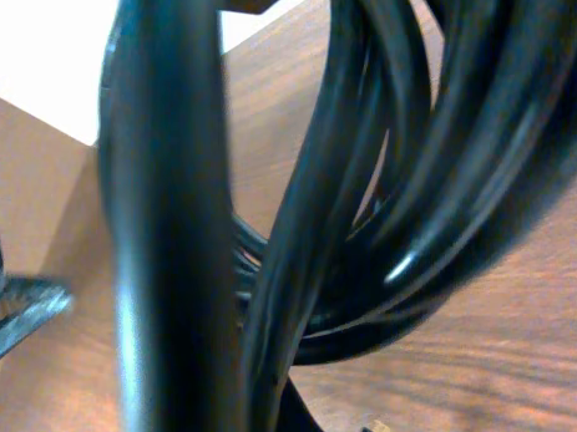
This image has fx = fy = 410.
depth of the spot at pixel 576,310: 8 inches
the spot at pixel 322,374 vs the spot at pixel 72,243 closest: The spot at pixel 322,374
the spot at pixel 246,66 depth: 20 inches
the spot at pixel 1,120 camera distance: 29 inches
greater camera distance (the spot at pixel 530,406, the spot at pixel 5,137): The spot at pixel 5,137
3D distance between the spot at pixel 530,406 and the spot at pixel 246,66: 18 inches
